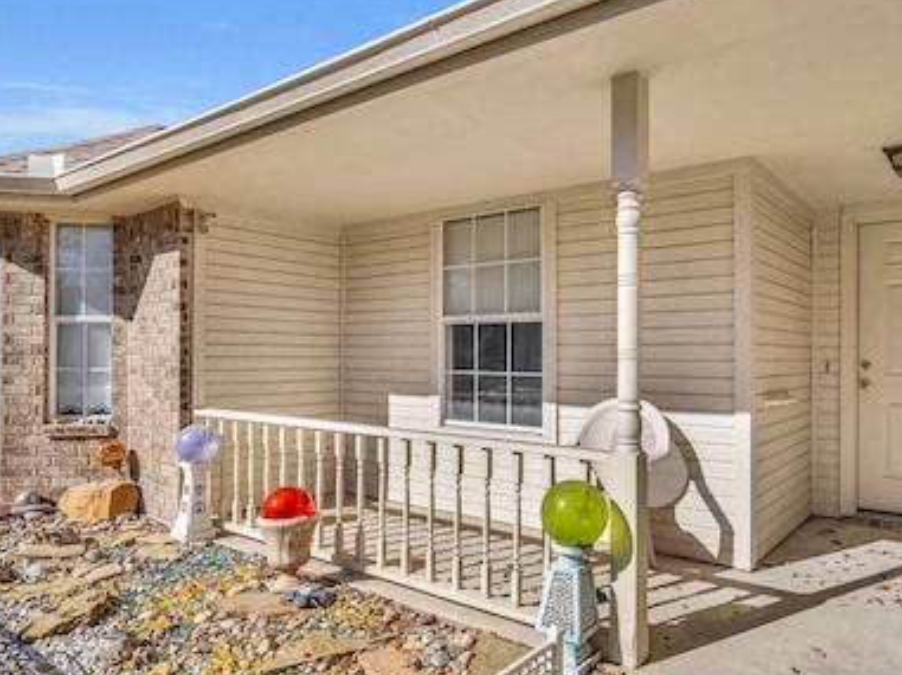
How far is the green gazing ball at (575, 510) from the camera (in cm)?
282.8
